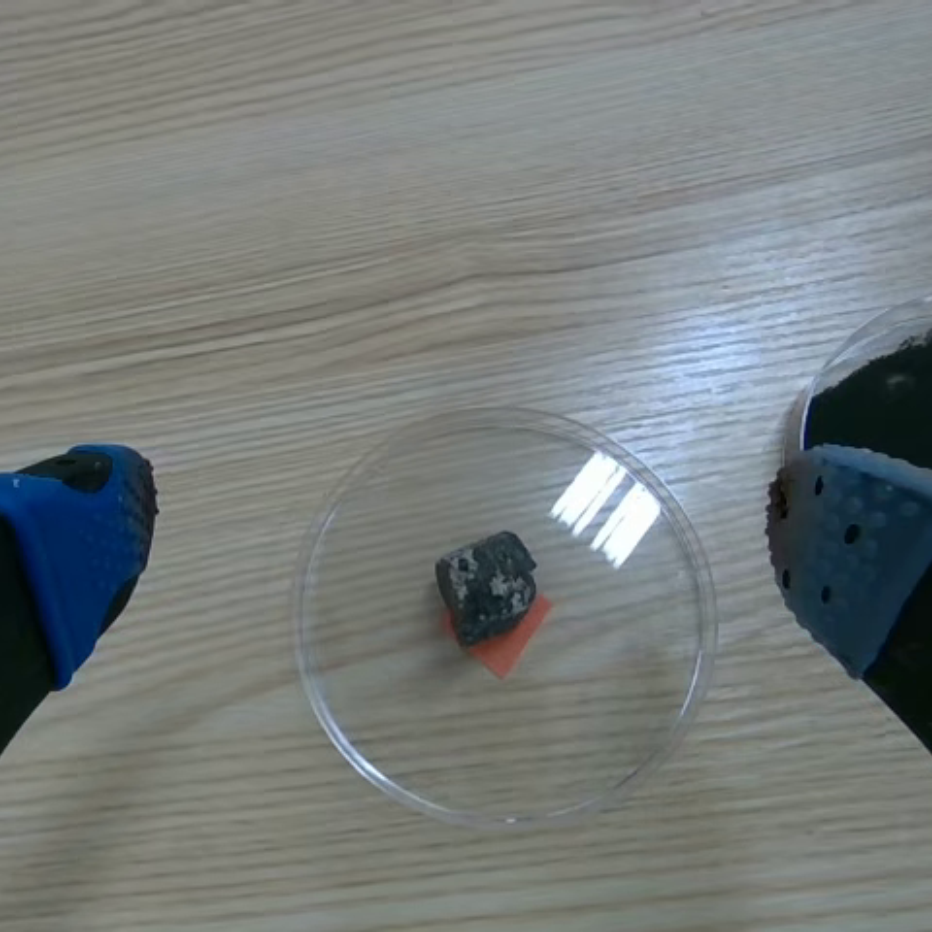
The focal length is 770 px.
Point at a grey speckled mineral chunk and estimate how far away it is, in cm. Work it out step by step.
Position in the image: (486, 581)
Edge pixels: (474, 544), (508, 631)
Size in the image = sqrt((508 - 474)^2 + (631 - 544)^2) = 93 px
Actual size: about 2.1 cm
Depth = focal length * actual size / size in the image = 770 * 2.1 / 93 = 17.4 cm
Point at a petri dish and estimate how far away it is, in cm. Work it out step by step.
Position in the image: (540, 746)
Edge pixels: (296, 618), (715, 618)
Size in the image = 715 - 296 = 419 px
Actual size: about 9.6 cm
Depth = focal length * actual size / size in the image = 770 * 9.6 / 419 = 17.6 cm
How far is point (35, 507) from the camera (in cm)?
8.7
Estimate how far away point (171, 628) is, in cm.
18.3
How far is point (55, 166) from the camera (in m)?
0.232
